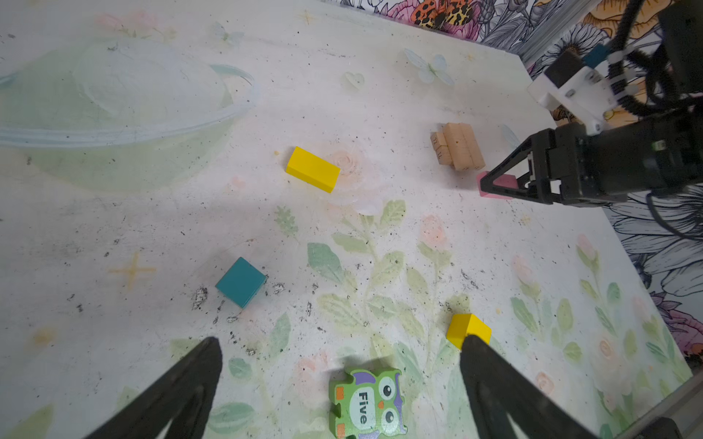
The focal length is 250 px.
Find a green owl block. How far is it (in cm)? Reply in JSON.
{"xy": [367, 400], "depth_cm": 22.4}
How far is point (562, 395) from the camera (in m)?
0.316
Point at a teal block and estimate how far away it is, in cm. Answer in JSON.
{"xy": [242, 279], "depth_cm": 21.5}
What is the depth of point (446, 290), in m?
0.315
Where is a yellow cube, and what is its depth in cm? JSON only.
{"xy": [465, 325], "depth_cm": 27.9}
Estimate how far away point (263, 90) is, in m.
0.335
